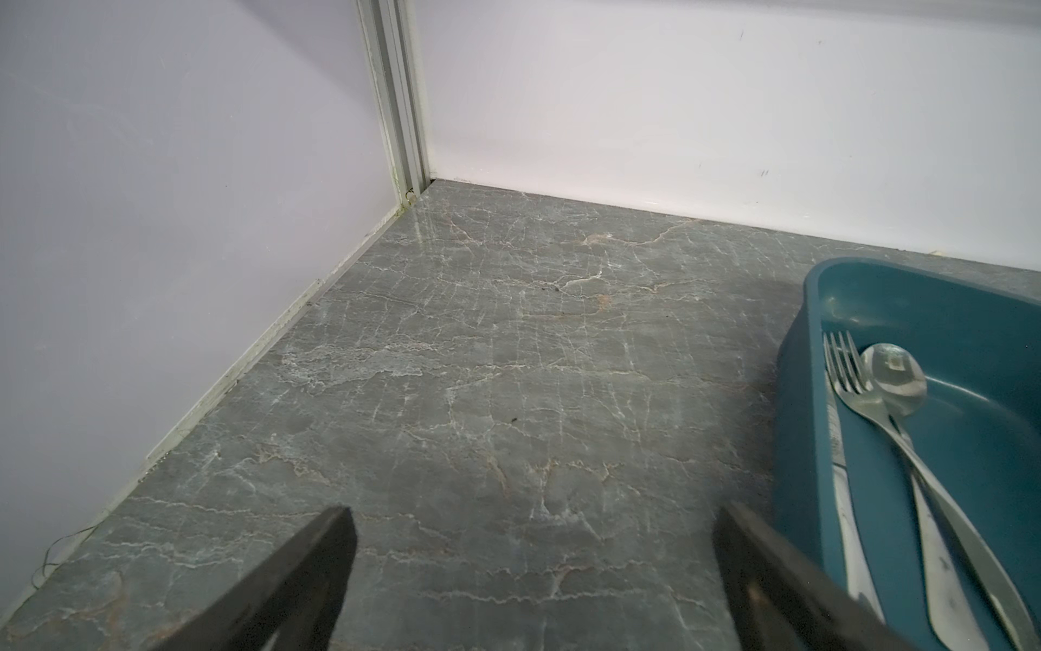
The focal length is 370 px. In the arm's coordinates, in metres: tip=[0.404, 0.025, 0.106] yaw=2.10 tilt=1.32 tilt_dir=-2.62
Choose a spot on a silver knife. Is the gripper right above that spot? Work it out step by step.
Silver knife: at (858, 575)
Spot straight below the gripper: (516, 623)
Error right in the picture ≈ 0.154 m
Error up in the picture ≈ 0.013 m
Picture right, in the arm's axes = (cos(yaw), sin(yaw)) = (cos(2.10), sin(2.10)) = (-0.505, 0.863)
Picture up, in the arm's axes = (-sin(yaw), cos(yaw)) = (-0.863, -0.505)
Move = error right · picture right + error up · picture up = 0.154 · (-0.505, 0.863) + 0.013 · (-0.863, -0.505) = (-0.089, 0.126) m
Target = tip + move = (0.404, 0.025) + (-0.089, 0.126) = (0.315, 0.151) m
Distance to move = √((-0.089)² + 0.126²) = 0.154 m
Lined up (within 0.02 m)? 0.154 ≥ 0.02, so no
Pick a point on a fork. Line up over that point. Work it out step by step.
Fork: at (854, 387)
Spot straight below the gripper: (516, 623)
Error right in the picture ≈ 0.223 m
Error up in the picture ≈ 0.113 m
Picture right, in the arm's axes = (cos(yaw), sin(yaw)) = (cos(2.10), sin(2.10)) = (-0.505, 0.863)
Picture up, in the arm's axes = (-sin(yaw), cos(yaw)) = (-0.863, -0.505)
Move = error right · picture right + error up · picture up = 0.223 · (-0.505, 0.863) + 0.113 · (-0.863, -0.505) = (-0.210, 0.135) m
Target = tip + move = (0.404, 0.025) + (-0.210, 0.135) = (0.194, 0.160) m
Distance to move = √((-0.210)² + 0.135²) = 0.250 m
Lined up to begin with (within 0.02 m)? 0.250 ≥ 0.02, so no
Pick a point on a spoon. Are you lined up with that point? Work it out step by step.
Spoon: at (898, 376)
Spot straight below the gripper: (516, 623)
Error right in the picture ≈ 0.240 m
Error up in the picture ≈ 0.111 m
Picture right, in the arm's axes = (cos(yaw), sin(yaw)) = (cos(2.10), sin(2.10)) = (-0.505, 0.863)
Picture up, in the arm's axes = (-sin(yaw), cos(yaw)) = (-0.863, -0.505)
Move = error right · picture right + error up · picture up = 0.240 · (-0.505, 0.863) + 0.111 · (-0.863, -0.505) = (-0.217, 0.151) m
Target = tip + move = (0.404, 0.025) + (-0.217, 0.151) = (0.187, 0.176) m
Distance to move = √((-0.217)² + 0.151²) = 0.264 m
Lined up (within 0.02 m)? 0.264 ≥ 0.02, so no
